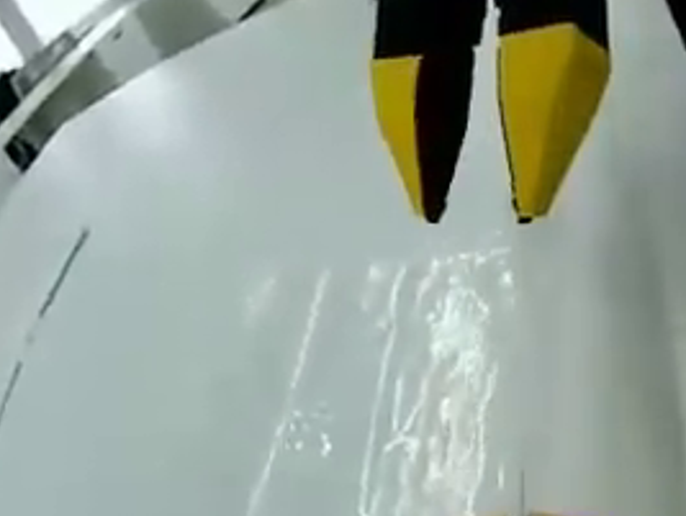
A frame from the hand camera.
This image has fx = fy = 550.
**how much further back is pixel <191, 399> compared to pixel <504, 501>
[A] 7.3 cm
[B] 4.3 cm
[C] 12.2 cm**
[C]

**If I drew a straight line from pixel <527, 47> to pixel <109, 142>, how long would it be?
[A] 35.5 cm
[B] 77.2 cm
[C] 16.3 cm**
[B]

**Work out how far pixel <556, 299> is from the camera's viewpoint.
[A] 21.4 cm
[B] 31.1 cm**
[A]

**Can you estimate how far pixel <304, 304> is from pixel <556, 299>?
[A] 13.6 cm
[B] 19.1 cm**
[A]

